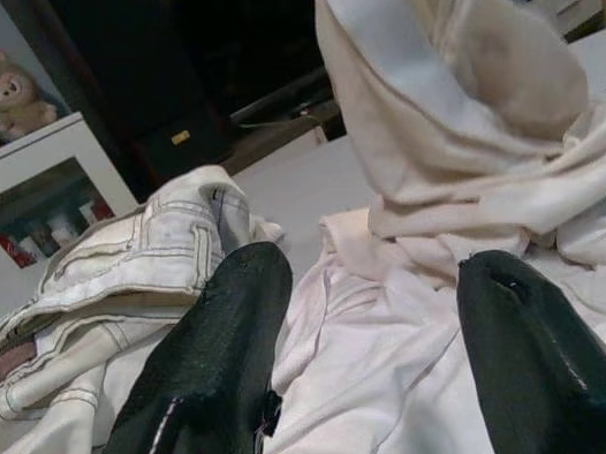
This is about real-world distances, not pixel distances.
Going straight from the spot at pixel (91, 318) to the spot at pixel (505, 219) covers 29.4cm.
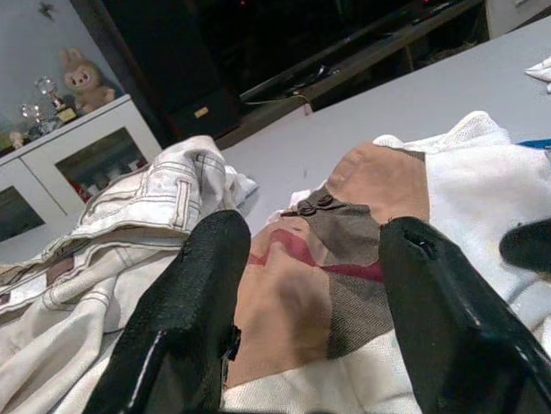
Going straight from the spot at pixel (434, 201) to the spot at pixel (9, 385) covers 35.9cm.
